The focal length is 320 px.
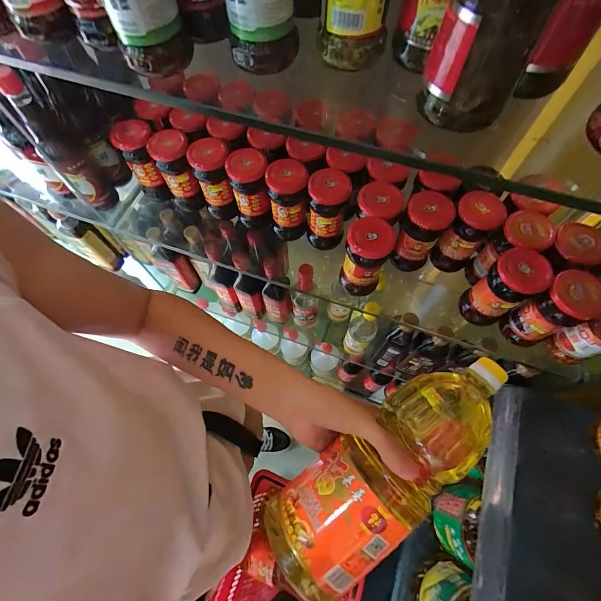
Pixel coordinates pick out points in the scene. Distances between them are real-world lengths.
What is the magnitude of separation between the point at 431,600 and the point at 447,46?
91.0 cm

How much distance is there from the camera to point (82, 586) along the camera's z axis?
0.693 ft

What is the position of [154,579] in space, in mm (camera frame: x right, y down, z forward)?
(-126, 240, 277)

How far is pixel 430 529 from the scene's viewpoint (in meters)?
0.819

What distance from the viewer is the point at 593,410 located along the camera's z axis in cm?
52.9

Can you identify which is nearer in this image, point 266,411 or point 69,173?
point 266,411

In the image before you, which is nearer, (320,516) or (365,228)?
(320,516)

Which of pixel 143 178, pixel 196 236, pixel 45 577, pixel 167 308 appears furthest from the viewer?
pixel 196 236

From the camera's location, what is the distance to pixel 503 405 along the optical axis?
584 millimetres

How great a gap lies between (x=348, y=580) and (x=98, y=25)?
55.0cm

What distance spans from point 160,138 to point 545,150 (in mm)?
720

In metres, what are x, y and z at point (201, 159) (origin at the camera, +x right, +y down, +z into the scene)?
(-0.159, -0.227, 0.518)

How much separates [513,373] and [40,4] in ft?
2.681

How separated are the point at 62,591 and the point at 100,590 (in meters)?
0.036

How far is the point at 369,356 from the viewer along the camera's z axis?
843 millimetres

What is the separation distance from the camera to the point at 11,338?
193mm

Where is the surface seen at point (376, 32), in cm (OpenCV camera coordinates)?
(6.5, -23.0, 27.7)

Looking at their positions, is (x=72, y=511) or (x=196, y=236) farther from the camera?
(x=196, y=236)

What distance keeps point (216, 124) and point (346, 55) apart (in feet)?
0.985

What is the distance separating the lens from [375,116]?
0.374 m

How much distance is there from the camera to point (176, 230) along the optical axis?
0.755 m

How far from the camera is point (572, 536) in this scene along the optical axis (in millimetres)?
511

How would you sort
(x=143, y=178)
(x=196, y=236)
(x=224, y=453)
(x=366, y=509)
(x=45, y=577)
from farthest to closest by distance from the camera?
(x=196, y=236) → (x=143, y=178) → (x=224, y=453) → (x=366, y=509) → (x=45, y=577)
